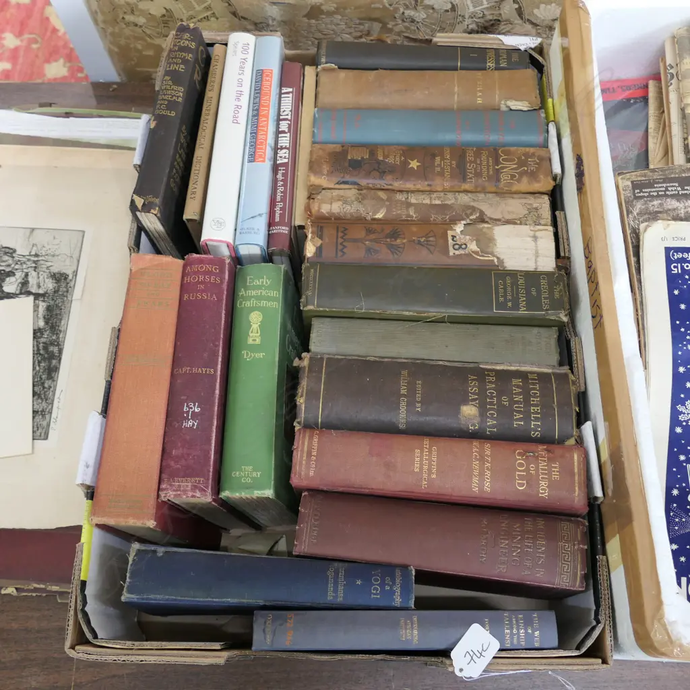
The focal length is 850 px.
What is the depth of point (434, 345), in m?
0.781
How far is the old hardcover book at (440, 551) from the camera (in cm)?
73.0
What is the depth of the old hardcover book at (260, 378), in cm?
80.0
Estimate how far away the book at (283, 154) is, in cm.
87.5
